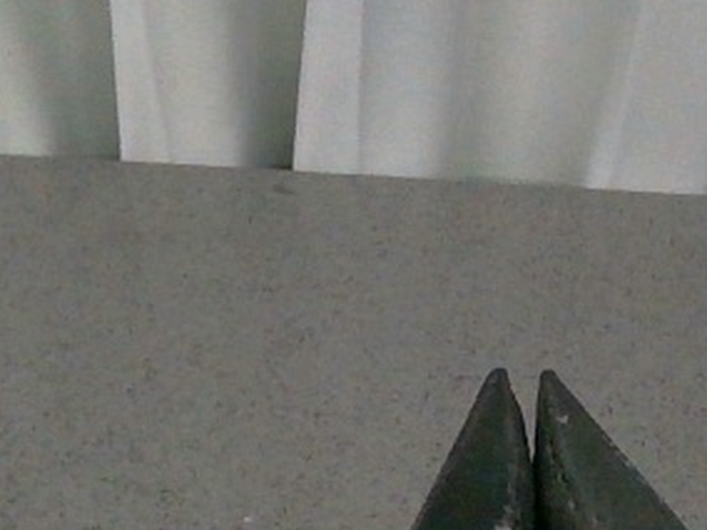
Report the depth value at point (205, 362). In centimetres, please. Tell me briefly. 52.4 centimeters.
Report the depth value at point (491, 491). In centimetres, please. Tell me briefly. 8.0 centimeters.
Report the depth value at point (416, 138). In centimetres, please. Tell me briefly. 66.8 centimeters.
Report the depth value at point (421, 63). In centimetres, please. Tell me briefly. 63.3 centimeters.
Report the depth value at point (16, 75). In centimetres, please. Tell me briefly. 67.6 centimeters.
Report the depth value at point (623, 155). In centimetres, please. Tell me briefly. 65.1 centimeters.
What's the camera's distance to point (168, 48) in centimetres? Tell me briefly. Depth: 64.2 centimeters.
